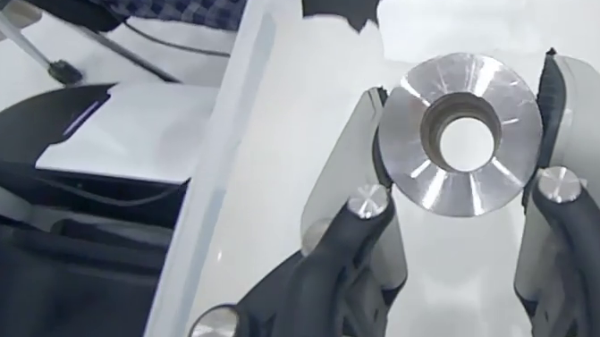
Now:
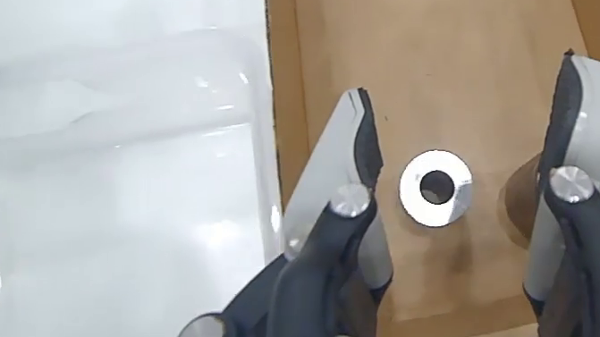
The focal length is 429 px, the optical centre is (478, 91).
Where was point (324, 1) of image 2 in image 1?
out of view
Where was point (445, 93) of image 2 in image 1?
out of view
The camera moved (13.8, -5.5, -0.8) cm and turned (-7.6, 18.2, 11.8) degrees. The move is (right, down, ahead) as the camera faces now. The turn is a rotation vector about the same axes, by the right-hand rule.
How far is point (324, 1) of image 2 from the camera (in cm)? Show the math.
In image 1: out of view, so can't triangulate
Depth by eye ≈ 30.0 cm
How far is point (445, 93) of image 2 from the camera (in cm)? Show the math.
In image 1: out of view, so can't triangulate
Depth by eye ≈ 29.1 cm
